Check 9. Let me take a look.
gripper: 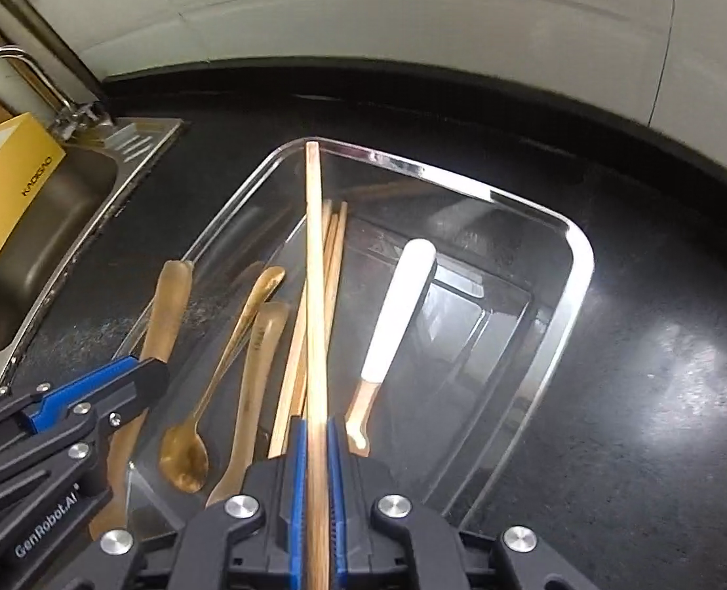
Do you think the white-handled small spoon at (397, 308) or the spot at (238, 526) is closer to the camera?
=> The spot at (238, 526)
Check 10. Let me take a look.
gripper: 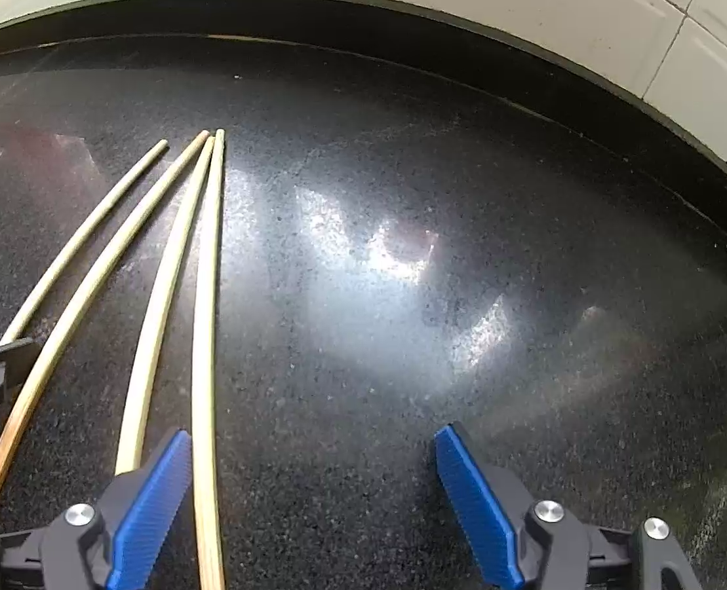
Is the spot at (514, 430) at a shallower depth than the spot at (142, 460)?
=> No
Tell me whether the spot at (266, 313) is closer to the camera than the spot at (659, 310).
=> Yes
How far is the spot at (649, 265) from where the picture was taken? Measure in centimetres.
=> About 17.4 centimeters
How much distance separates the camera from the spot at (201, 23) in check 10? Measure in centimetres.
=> About 23.3 centimeters
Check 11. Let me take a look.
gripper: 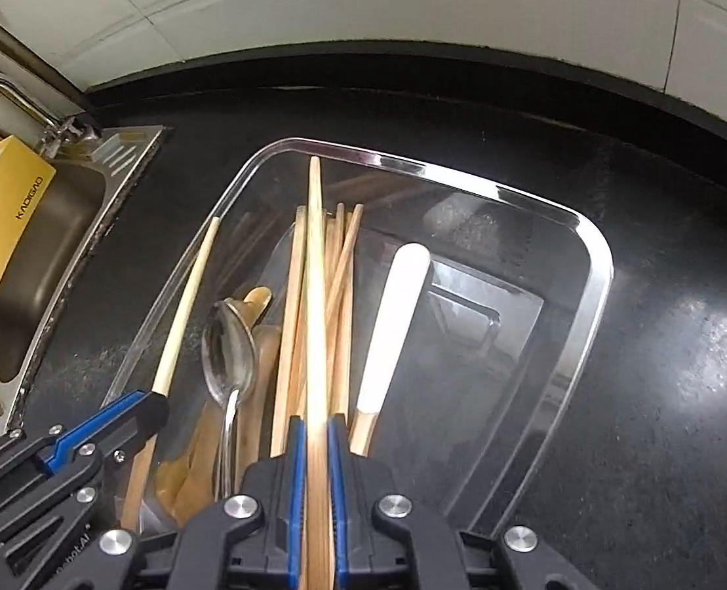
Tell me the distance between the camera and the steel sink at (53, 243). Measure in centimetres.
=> About 38.5 centimeters
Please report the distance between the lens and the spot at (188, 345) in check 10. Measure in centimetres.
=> About 12.8 centimeters
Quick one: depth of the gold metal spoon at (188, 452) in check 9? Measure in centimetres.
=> About 20.6 centimeters
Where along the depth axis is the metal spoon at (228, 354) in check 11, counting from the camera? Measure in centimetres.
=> About 20.1 centimeters
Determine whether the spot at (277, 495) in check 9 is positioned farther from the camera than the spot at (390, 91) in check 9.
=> No
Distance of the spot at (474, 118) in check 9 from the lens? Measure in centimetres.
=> About 28.8 centimeters
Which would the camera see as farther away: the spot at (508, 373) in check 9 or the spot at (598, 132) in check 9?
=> The spot at (598, 132) in check 9
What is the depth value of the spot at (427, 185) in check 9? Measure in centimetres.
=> About 22.2 centimeters
